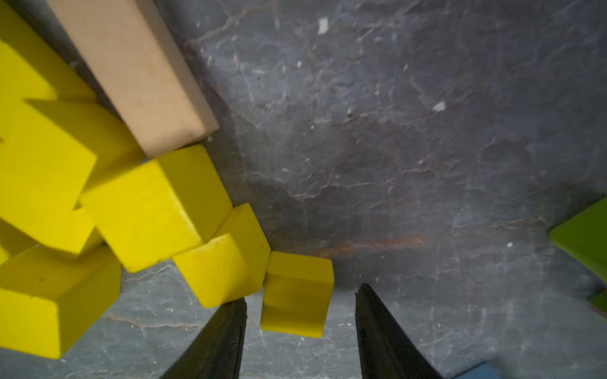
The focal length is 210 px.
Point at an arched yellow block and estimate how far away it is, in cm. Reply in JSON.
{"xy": [68, 146], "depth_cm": 6.8}
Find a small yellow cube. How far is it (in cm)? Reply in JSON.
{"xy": [58, 294], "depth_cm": 8.3}
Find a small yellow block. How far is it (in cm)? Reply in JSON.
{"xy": [300, 279], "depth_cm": 9.0}
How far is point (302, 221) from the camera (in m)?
0.10
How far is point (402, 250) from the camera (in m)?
0.10
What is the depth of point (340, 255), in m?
0.10
